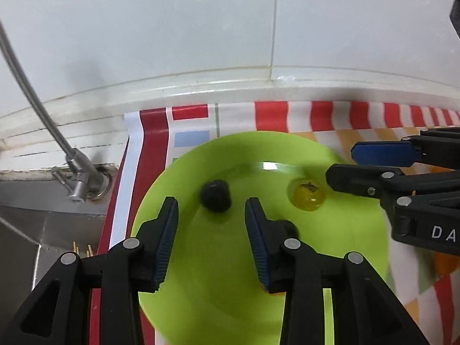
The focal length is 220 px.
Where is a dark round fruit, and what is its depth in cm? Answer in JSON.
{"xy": [215, 196], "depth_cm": 17.3}
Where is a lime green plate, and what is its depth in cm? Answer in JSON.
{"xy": [214, 290], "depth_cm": 14.0}
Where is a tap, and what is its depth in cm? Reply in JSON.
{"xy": [76, 187], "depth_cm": 18.6}
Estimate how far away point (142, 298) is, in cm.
12.4
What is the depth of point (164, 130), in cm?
25.6
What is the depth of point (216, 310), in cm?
12.7
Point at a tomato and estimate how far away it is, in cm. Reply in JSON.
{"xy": [306, 198], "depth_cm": 16.0}
